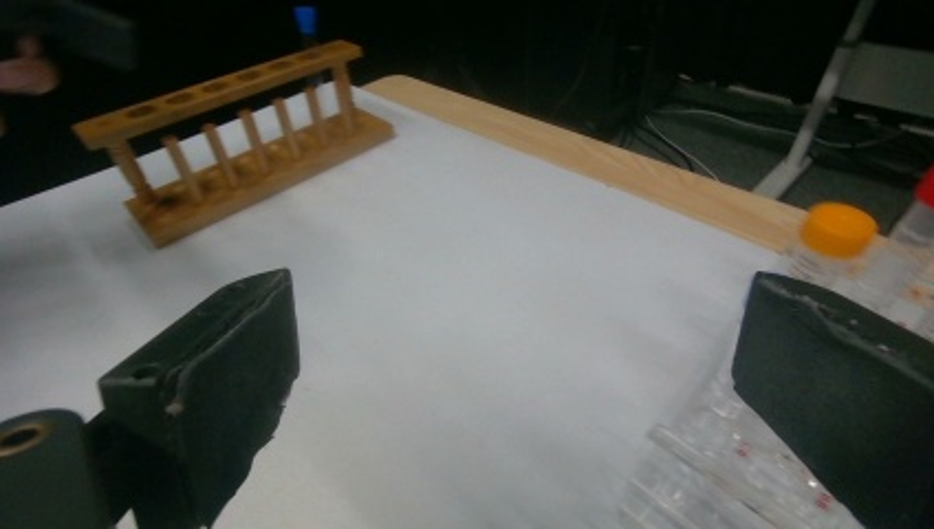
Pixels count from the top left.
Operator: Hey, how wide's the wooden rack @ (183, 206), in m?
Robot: Approx. 0.105 meters
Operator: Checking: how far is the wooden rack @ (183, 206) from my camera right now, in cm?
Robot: Approx. 39.6 centimeters
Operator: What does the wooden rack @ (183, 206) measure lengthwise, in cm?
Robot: Approx. 20.7 centimeters
